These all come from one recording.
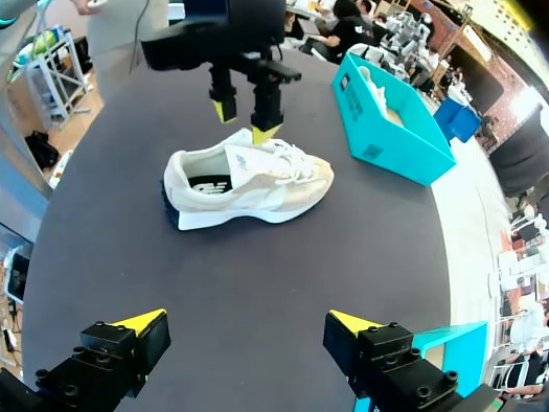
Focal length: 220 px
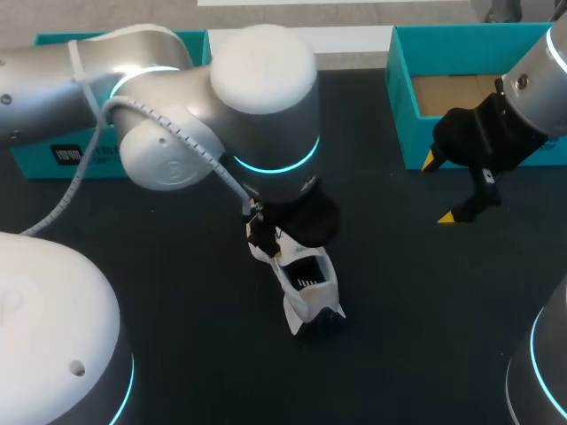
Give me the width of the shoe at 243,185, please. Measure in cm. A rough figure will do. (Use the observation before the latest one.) About 13 cm.
